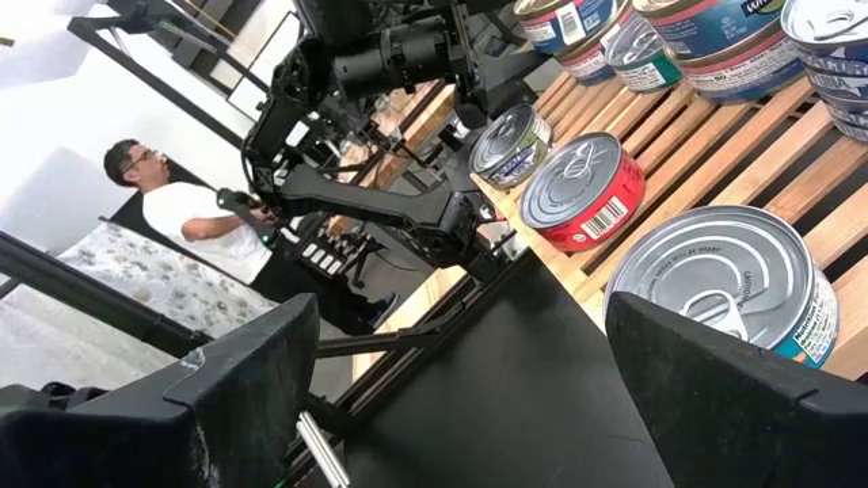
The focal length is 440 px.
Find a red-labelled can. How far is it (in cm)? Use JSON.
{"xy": [583, 190], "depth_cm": 29.6}
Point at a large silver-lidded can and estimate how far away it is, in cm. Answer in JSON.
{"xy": [724, 293], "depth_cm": 18.1}
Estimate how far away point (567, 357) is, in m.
0.49
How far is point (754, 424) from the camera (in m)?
0.07
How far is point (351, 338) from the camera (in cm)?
66.7
